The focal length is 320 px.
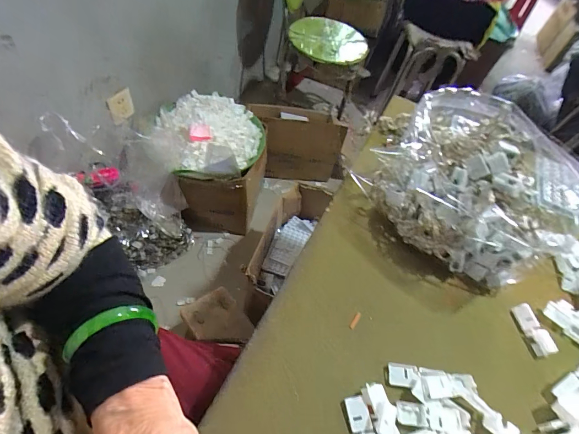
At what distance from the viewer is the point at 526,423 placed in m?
0.329

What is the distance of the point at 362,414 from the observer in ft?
0.967

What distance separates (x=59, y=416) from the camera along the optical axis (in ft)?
0.910

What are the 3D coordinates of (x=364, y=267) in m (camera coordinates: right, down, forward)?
(0.091, 0.061, 0.398)

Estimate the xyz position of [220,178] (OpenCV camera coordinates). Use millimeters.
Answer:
(-211, -117, 966)

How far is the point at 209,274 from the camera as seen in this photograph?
1143 millimetres

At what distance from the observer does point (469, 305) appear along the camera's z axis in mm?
399

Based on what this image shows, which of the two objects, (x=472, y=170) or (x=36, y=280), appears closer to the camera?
(x=36, y=280)

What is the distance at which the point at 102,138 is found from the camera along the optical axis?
3.026ft

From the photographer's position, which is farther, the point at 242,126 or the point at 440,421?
the point at 242,126

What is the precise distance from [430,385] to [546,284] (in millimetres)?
244

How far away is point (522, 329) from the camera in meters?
0.388

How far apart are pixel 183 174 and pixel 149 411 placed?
808 mm

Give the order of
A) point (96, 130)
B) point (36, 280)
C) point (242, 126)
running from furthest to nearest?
point (242, 126), point (96, 130), point (36, 280)

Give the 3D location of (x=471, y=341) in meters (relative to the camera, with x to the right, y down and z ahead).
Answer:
(0.205, 0.140, 0.375)

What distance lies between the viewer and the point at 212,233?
1.226m

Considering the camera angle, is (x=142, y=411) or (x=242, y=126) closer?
(x=142, y=411)

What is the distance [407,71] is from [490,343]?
1.571 meters

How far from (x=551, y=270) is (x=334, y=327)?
320mm

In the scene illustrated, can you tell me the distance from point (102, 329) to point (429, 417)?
0.296m

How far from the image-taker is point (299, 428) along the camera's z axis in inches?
11.36

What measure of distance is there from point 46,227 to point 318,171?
1.233 m

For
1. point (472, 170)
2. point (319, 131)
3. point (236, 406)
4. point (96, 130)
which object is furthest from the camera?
point (319, 131)
